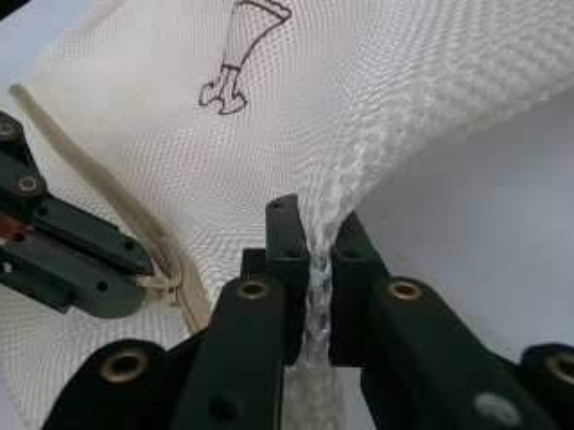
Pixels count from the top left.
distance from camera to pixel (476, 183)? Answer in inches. ~7.0 inches
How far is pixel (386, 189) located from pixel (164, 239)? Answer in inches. ~4.3 inches
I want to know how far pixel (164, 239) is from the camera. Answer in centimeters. ~18.3 centimeters
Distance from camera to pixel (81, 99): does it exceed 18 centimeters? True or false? true
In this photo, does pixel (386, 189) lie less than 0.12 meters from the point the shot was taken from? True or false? false
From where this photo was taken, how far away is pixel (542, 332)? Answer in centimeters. ~14.3 centimeters
